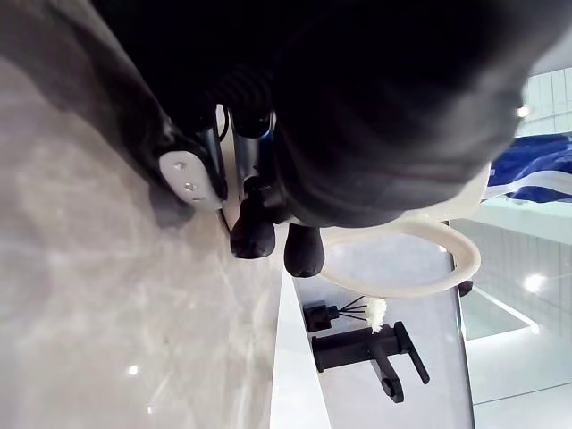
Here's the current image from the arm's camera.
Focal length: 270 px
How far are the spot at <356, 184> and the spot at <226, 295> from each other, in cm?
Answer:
11.7 centimetres
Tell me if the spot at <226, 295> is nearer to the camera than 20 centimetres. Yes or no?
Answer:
yes
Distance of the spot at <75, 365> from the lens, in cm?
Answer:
6.2 centimetres
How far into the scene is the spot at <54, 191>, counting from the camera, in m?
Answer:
0.064 metres
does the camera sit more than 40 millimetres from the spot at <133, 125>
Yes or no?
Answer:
yes
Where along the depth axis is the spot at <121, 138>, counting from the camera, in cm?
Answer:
8.2 centimetres
